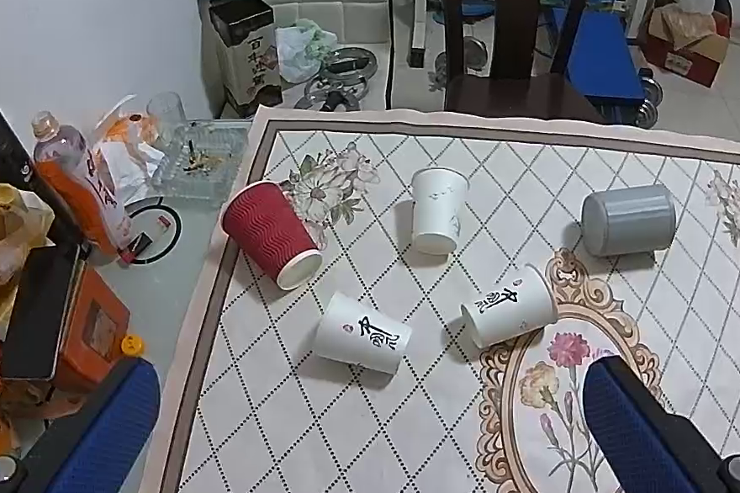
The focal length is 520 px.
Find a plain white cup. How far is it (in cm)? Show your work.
Pixel: (356, 334)
Edge pixels: (321, 320), (402, 357)
Size in the image = √((402 - 321)² + (357 - 320)²) = 89 px
True size ≈ 8.6 cm
Distance from the camera = focal length · true size / size in the image = 520 · 8.6 / 89 = 50.2 cm
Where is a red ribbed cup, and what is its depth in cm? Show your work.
Pixel: (259, 219)
Edge pixels: (240, 191), (303, 283)
Size in the image = √((303 - 240)² + (283 - 191)²) = 112 px
True size ≈ 12.5 cm
Distance from the camera = focal length · true size / size in the image = 520 · 12.5 / 112 = 58.0 cm
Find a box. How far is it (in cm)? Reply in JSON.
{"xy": [698, 60], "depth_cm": 185.2}
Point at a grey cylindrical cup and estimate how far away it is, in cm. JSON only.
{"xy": [623, 219], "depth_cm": 53.9}
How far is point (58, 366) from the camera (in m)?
0.43
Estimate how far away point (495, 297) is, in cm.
50.7
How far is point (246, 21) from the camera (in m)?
1.05
